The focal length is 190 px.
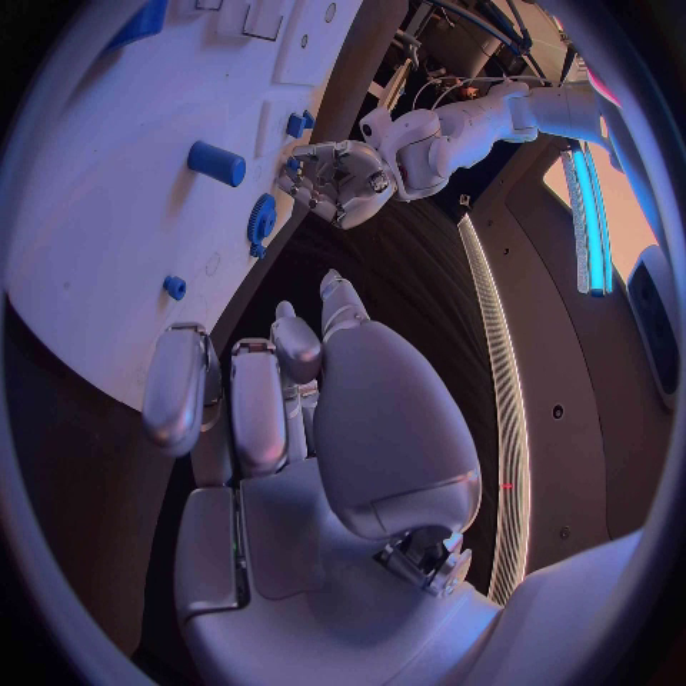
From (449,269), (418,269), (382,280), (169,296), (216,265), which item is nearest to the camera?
(169,296)

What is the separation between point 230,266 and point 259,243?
56 millimetres

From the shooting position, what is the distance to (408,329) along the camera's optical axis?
0.96m

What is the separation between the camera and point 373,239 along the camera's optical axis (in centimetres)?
109.1

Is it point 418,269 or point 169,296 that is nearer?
point 169,296

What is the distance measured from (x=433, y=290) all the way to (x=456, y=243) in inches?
49.85

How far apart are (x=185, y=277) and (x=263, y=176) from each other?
143 millimetres

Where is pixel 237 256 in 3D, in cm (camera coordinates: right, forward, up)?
(-13.8, 23.5, 9.5)

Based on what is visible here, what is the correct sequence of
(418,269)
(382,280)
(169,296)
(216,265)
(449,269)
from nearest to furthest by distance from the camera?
(169,296) → (216,265) → (382,280) → (418,269) → (449,269)

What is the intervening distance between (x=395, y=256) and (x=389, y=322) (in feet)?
1.46

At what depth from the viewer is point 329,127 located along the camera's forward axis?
337 millimetres

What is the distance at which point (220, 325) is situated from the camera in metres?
0.27

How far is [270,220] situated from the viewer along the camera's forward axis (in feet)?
0.81

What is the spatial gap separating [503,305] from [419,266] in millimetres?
1058

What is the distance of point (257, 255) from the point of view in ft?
0.88

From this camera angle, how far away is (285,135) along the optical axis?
18.0cm

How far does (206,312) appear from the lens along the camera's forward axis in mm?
206

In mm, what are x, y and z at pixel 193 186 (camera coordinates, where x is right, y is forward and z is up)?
(-108, 102, 93)

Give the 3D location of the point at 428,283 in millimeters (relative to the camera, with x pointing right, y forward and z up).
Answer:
(632, 1242, 331)

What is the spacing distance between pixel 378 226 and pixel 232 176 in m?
1.25

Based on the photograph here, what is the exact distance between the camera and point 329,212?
243mm

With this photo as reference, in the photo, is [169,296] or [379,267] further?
[379,267]
